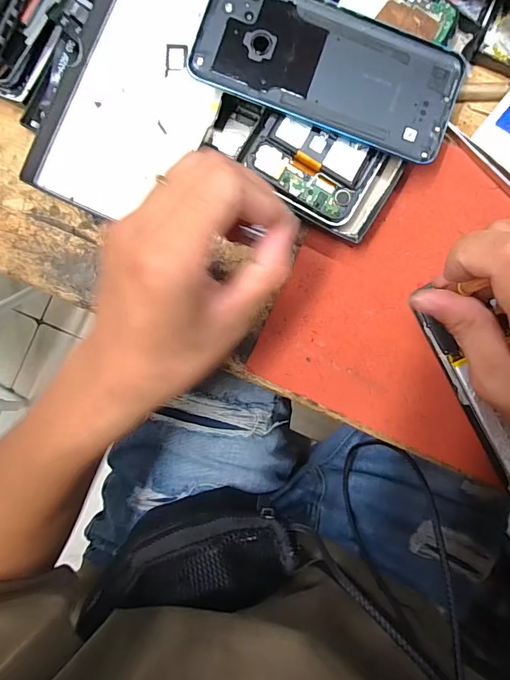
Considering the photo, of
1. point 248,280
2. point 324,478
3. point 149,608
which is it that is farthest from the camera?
point 324,478

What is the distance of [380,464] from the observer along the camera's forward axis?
1.602 ft

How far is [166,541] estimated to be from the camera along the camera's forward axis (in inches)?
12.71

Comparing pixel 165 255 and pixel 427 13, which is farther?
pixel 427 13

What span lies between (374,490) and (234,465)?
0.566 feet

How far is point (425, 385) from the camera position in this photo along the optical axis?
289mm

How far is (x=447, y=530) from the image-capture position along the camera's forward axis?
45.3 centimetres

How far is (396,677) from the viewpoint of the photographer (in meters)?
0.302

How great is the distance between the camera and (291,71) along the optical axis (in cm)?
25.2

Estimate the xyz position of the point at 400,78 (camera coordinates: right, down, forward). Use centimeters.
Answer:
(9.3, -16.7, 25.2)

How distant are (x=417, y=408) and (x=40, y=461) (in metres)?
0.228

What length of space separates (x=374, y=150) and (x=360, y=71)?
0.164 ft

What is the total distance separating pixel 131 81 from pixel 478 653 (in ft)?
2.990

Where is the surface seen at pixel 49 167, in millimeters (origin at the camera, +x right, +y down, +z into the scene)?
(-139, -119, 290)

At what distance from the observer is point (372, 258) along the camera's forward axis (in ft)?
0.951

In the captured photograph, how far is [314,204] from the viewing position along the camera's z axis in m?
0.265

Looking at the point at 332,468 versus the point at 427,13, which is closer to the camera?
the point at 427,13

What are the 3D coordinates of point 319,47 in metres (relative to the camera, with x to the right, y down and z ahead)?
(0.041, -0.184, 0.250)

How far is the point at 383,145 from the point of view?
0.257m

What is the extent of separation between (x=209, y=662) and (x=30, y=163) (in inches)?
12.69

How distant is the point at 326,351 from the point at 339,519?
24.5 centimetres

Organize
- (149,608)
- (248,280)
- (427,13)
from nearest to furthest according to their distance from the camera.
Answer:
(248,280) < (427,13) < (149,608)

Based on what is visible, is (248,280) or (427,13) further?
(427,13)
